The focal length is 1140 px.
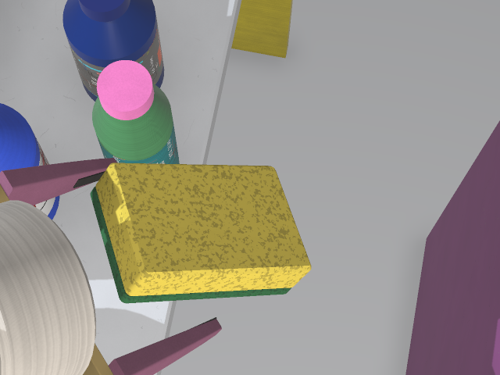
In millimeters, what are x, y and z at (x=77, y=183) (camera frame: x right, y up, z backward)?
(-81, 2, -538)

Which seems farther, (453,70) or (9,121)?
(453,70)

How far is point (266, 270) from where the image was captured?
1.800 feet

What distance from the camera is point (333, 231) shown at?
4.989 feet

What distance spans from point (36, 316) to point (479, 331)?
61.8cm

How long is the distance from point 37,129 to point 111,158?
0.222 meters

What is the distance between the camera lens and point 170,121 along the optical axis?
2.146ft

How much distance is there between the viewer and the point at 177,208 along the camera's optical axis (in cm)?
54.2

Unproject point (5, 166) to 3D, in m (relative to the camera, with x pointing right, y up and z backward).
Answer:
(-0.138, 0.012, -0.641)

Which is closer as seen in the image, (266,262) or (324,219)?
(266,262)

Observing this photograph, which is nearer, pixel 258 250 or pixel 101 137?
pixel 258 250

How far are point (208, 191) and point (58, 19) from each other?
278mm

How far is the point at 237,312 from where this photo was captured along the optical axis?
4.878 feet

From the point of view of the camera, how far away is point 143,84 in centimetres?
61.3

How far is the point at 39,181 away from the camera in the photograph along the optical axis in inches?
20.22

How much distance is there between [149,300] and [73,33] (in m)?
0.215

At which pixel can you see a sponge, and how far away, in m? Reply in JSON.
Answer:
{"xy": [198, 231], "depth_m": 0.540}

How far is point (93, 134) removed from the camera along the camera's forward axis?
75.9 centimetres
